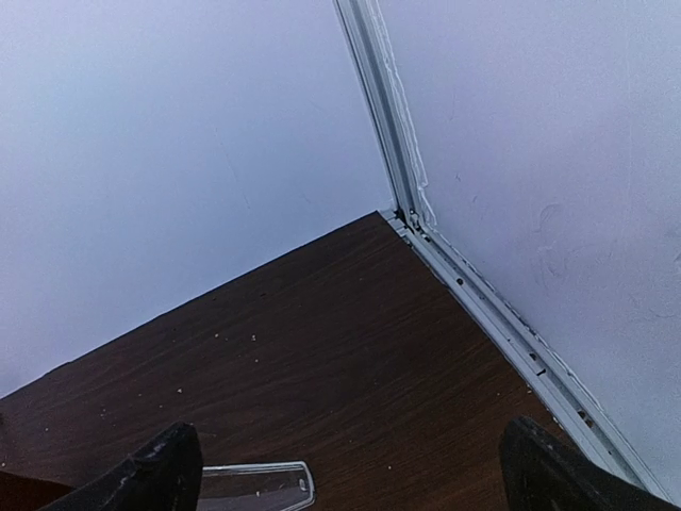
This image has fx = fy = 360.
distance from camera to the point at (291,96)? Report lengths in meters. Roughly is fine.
0.41 m.
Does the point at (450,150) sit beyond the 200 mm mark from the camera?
Yes.
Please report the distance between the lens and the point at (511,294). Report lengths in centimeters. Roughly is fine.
36 cm.
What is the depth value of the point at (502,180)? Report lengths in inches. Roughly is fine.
12 in.
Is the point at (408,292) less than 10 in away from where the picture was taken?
No.
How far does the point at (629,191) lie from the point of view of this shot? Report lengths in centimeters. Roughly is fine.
16 cm.
